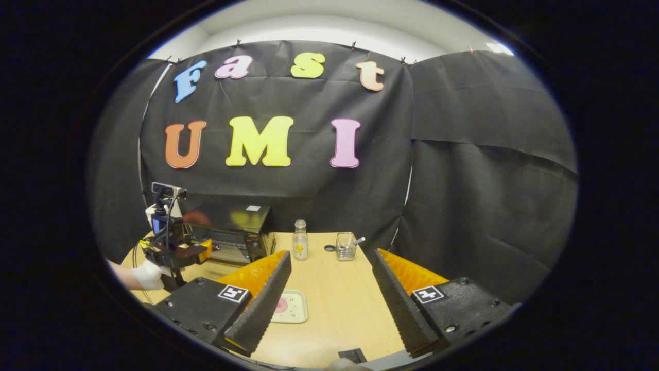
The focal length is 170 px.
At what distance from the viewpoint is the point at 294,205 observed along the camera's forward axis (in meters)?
0.876

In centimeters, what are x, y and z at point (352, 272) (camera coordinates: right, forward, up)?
(8.1, 53.2, -34.3)

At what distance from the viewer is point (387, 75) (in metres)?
0.829

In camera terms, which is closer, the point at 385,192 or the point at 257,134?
the point at 257,134

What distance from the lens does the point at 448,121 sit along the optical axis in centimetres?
66.2

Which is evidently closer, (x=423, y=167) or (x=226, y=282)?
(x=226, y=282)

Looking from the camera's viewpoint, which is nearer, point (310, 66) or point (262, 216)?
point (262, 216)

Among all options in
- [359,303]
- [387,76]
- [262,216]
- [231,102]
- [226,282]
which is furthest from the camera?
[387,76]

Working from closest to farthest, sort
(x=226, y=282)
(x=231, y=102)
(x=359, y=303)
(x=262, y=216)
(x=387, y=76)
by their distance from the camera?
(x=226, y=282) → (x=359, y=303) → (x=262, y=216) → (x=231, y=102) → (x=387, y=76)

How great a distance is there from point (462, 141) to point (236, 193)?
48.01 inches

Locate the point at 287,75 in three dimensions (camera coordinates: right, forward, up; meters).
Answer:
(-0.251, 0.708, 0.751)

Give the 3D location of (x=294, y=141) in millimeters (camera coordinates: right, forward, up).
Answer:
(-188, 809, 282)

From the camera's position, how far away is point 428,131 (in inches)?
32.13

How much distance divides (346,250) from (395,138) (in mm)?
777

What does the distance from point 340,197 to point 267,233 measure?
0.473m

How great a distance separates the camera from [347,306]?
0.365 m

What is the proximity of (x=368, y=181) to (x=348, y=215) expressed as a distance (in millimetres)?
254

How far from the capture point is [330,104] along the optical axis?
80.0 cm

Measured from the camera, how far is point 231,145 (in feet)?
2.366

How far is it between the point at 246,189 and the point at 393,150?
2.880 ft

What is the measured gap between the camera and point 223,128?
26.86 inches

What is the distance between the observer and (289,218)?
88.9 cm

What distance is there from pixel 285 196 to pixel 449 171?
88.7cm
